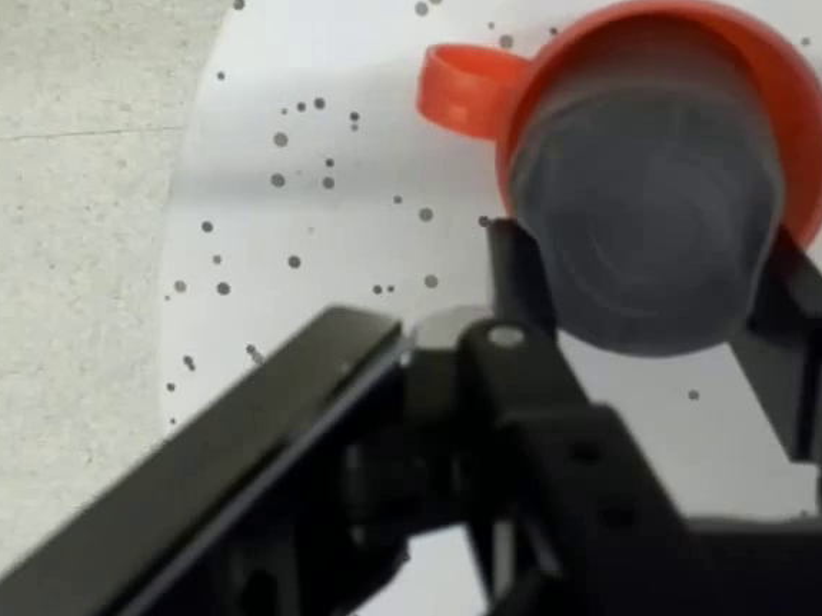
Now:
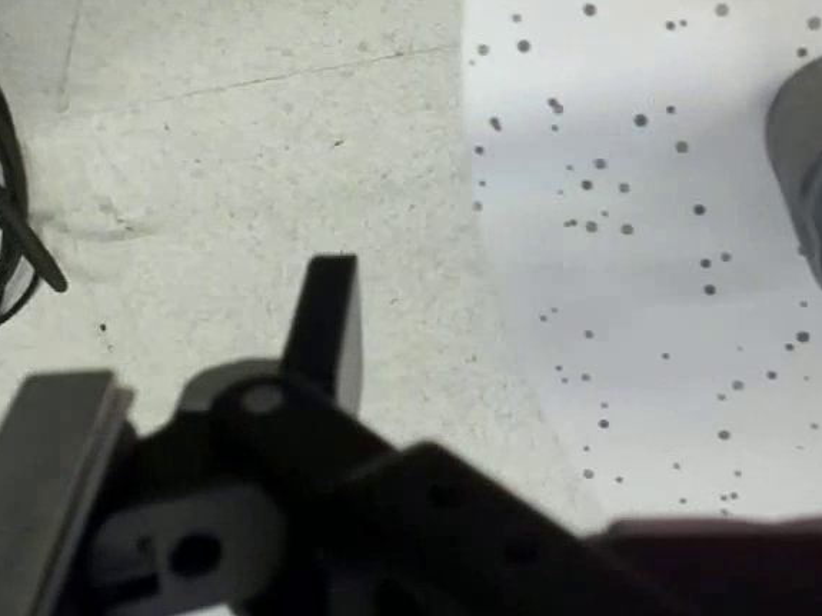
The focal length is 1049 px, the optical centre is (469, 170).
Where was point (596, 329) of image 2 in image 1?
hidden
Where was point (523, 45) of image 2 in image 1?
[225, 287]
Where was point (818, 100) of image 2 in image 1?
hidden
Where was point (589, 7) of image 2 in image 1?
[296, 259]
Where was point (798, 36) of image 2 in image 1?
hidden
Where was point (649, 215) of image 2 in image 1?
hidden
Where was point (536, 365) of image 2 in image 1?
hidden
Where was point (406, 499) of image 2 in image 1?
on the gripper
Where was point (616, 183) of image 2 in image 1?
hidden
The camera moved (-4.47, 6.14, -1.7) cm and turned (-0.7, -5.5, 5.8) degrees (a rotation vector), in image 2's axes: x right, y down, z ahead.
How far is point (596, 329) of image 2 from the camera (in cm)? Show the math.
In image 1: hidden, so can't triangulate
Estimated depth: about 29.2 cm
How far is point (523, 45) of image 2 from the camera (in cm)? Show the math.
In image 1: (225, 287)
Lens distortion: small
With the camera's turn undone = (225, 287) rotated by (0.7, 5.5, -5.8) degrees = (341, 291)
Disparity in y = 291 - 45 = 246 px
Pixels from centre = 291 - 170 = 121 px
Depth = (focal length * move down - pixels from centre * move ahead) / disparity = (1049 * 6.14 - 121 * (-1.7)) / 246 = (6440.86 - (-205.7)) / 246 = 6646.56 / 246 = 27.0 cm
